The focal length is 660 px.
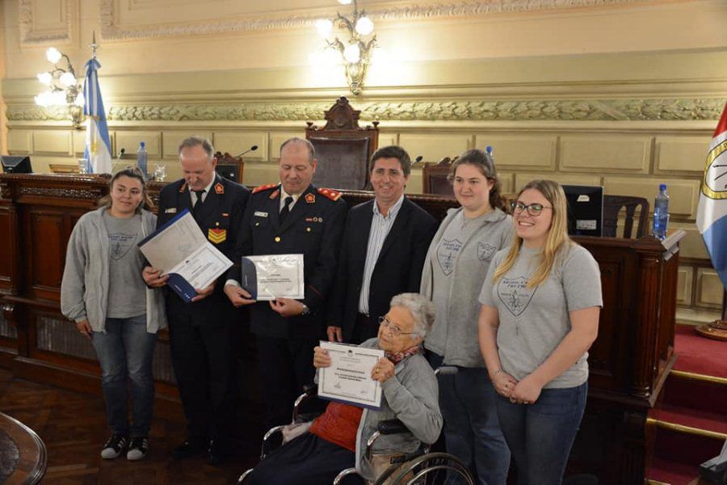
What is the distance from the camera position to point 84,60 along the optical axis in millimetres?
7680

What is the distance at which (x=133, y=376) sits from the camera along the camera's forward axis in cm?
314

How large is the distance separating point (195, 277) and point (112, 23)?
559 centimetres

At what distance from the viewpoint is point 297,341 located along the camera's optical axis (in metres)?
2.78

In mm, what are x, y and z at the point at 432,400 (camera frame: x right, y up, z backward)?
(216, -495, -2066)

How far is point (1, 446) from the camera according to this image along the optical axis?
172 cm

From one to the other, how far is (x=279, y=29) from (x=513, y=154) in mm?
2651

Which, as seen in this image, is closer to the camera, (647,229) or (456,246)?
(456,246)

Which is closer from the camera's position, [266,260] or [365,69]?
[266,260]

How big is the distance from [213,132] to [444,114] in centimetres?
256

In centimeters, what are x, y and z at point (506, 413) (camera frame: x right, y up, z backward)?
(45, -54, -207)

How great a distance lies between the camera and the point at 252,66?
21.7 ft

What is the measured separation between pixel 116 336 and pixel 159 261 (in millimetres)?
493

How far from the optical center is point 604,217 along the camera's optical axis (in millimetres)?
4043

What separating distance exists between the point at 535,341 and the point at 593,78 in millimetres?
3568

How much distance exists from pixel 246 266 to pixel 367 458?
101cm

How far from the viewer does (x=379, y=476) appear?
2014mm

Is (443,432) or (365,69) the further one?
(365,69)

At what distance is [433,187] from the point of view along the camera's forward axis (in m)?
4.73

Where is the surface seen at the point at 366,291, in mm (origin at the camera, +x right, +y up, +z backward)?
(11, -191, -2578)

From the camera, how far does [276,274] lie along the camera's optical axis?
8.79 feet

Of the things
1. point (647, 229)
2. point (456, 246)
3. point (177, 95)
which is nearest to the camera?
point (456, 246)

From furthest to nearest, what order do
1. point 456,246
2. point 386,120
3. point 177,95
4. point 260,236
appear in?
point 177,95 > point 386,120 > point 260,236 > point 456,246
